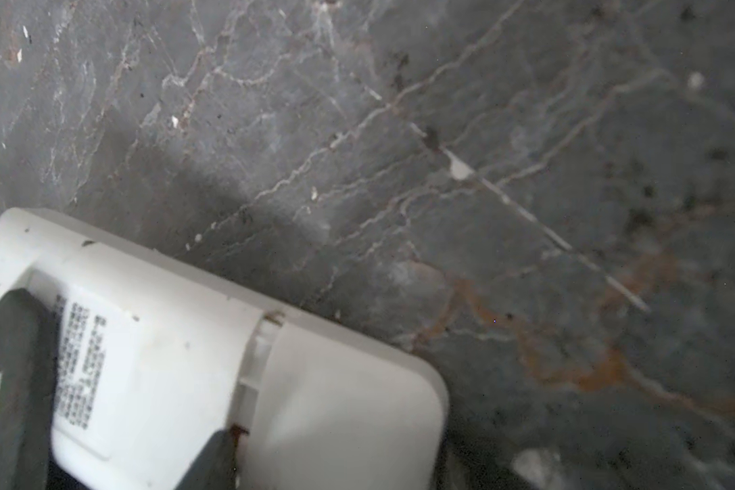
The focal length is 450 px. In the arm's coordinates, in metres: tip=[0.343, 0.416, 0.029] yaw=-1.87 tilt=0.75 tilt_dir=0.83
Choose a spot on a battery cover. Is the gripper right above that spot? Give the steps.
Battery cover: at (351, 405)
Where the gripper would land: (336, 453)
Gap right in the image: about 0.008 m
Gap up in the image: about 0.017 m
Image right, in the arm's axes = (cos(yaw), sin(yaw)) = (cos(-1.87), sin(-1.87)) = (-0.295, -0.956)
Image up, in the arm's axes = (-sin(yaw), cos(yaw)) = (0.956, -0.295)
Move = gap right * image right + gap up * image up = 0.008 * (-0.295, -0.956) + 0.017 * (0.956, -0.295) = (0.014, -0.013) m
New position = tip + move = (0.343, 0.416) + (0.014, -0.013) = (0.357, 0.403) m
Distance to move = sqrt(0.014^2 + (-0.013)^2) = 0.019 m
Lined up (within 0.02 m)? 0.019 < 0.02, so yes
